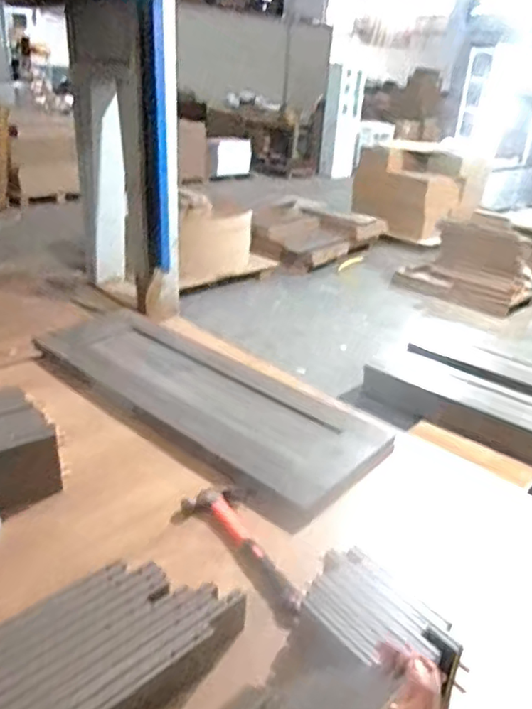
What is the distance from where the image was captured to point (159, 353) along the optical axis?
1.325 metres

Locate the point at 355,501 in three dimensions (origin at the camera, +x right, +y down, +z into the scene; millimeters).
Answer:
(147, 244, 938)

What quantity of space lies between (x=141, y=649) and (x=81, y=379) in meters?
0.740

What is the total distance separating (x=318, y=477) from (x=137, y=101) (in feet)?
7.329

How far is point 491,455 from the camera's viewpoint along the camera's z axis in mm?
2383

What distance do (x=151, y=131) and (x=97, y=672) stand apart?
8.081 feet

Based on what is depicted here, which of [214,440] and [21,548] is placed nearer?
[21,548]

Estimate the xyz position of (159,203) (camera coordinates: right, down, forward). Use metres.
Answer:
(-0.525, -0.746, 2.804)

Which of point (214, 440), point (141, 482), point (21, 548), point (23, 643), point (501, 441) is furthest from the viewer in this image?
point (501, 441)

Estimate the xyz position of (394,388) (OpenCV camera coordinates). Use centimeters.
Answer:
(62.1, 16.3, 274.6)

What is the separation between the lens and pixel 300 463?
3.295 feet

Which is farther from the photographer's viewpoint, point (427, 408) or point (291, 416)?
point (427, 408)

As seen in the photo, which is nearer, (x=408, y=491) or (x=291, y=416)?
(x=408, y=491)

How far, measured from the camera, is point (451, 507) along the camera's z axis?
0.977 meters

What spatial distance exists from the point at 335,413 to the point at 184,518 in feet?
1.243

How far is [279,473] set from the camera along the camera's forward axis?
985 mm

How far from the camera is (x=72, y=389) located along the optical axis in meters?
1.231

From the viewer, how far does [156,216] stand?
9.248 ft

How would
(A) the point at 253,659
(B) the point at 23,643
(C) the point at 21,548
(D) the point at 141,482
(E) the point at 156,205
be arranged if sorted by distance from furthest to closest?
(E) the point at 156,205
(D) the point at 141,482
(C) the point at 21,548
(A) the point at 253,659
(B) the point at 23,643

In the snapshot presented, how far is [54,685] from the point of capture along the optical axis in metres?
0.588

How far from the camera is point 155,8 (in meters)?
2.337

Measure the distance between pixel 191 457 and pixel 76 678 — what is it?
456mm

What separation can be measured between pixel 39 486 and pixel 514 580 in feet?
2.421
